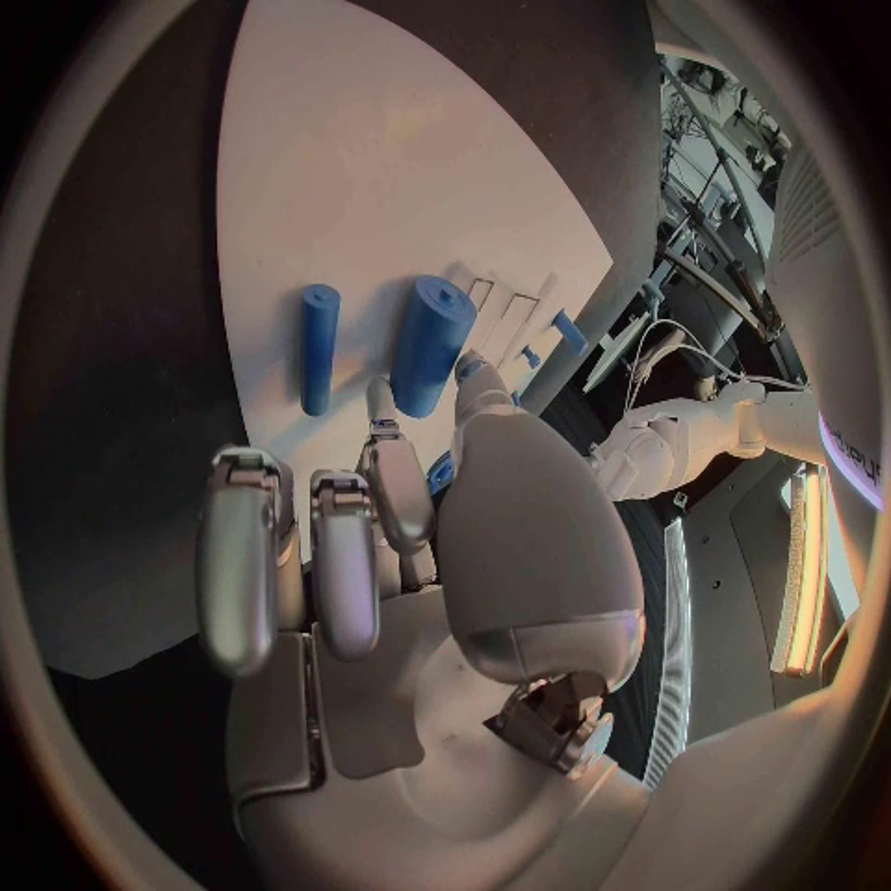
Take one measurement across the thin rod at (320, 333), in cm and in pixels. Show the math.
Physical size ≈ 4.9 cm
Edges: (320, 284), (320, 414)
Size in the image = 414 − 284 = 130 px
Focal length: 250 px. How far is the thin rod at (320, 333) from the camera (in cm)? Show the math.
Depth = focal length × physical size / size in the image = 250 × 4.9 / 130 = 9.4 cm
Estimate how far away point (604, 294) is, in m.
0.339
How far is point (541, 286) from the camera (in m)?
0.190
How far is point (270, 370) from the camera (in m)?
0.095
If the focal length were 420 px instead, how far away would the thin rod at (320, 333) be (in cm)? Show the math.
Depth = focal length × physical size / size in the image = 420 × 4.9 / 130 = 15.8 cm
